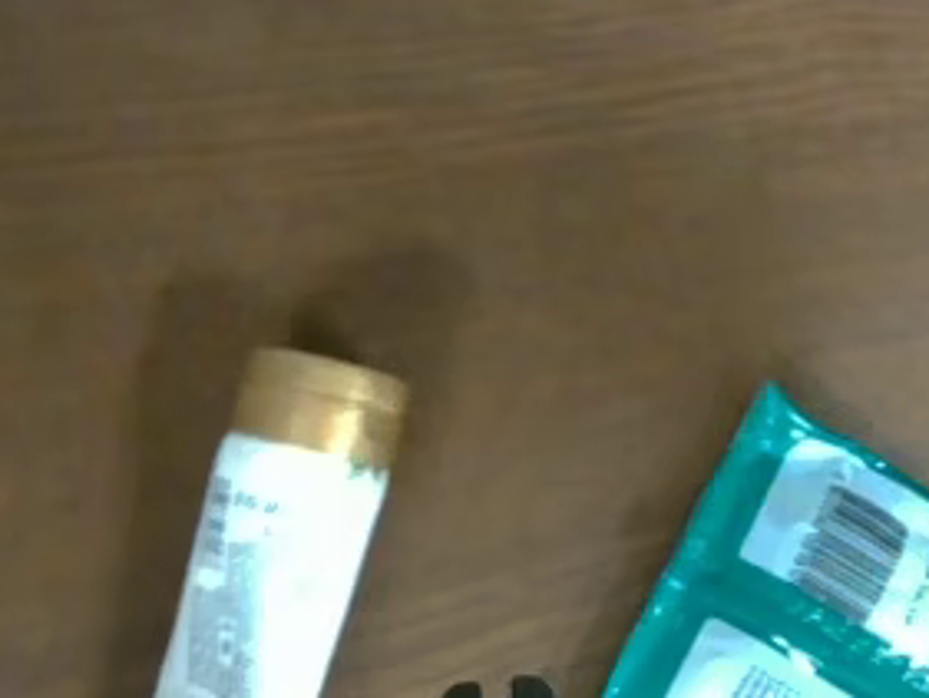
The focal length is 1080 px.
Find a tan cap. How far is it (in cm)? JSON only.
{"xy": [322, 405], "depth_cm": 29.4}
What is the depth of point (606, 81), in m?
0.363
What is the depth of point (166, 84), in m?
0.343
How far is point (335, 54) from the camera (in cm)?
35.1
